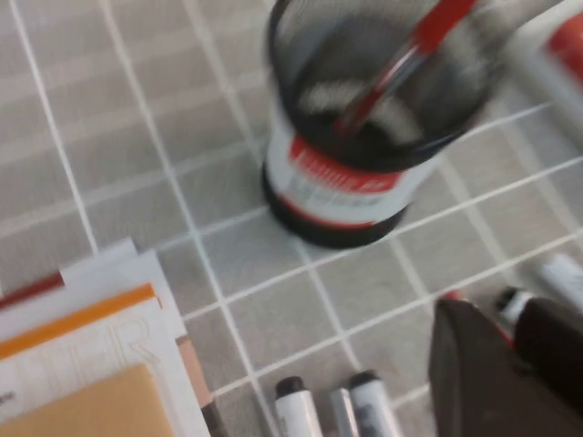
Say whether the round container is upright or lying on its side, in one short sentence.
The container is standing upright.
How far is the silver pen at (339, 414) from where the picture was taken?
25.7 cm
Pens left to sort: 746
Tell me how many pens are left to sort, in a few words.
746 pens
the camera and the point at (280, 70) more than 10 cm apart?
yes
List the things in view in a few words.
Black cup, red stick, papers or booklets, black-tipped pens, tiled surface
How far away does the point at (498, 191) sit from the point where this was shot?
31.1 cm
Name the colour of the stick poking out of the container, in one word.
Red
